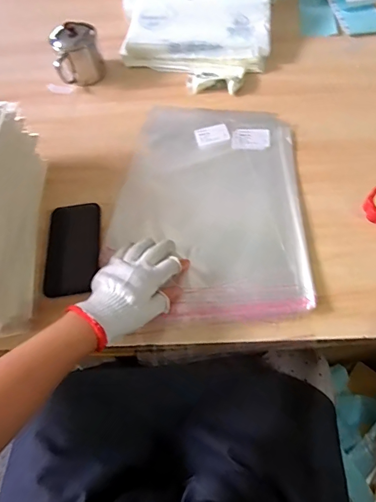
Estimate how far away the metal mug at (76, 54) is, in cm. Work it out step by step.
Edges: (77, 22), (78, 86)
Physical size across the line of sight ~ 12.9 cm
Size in the image = sqrt((78 - 77)**2 + (86 - 22)**2) = 64 px
Focal length ~ 390 px
Distance = focal length * physical size / size in the image = 390 * 12.9 / 64 = 78.6 cm
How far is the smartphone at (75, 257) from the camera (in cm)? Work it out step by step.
Edges: (77, 205), (69, 296)
Physical size across the line of sight ~ 14.0 cm
Size in the image = sqrt((77 - 69)**2 + (296 - 205)**2) = 91 px
Distance = focal length * physical size / size in the image = 390 * 14.0 / 91 = 60.0 cm
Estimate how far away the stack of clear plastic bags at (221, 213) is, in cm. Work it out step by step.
Edges: (100, 253), (308, 252)
Physical size across the line of sight ~ 33.7 cm
Size in the image = sqrt((308 - 100)**2 + (253 - 252)**2) = 208 px
Distance = focal length * physical size / size in the image = 390 * 33.7 / 208 = 63.2 cm
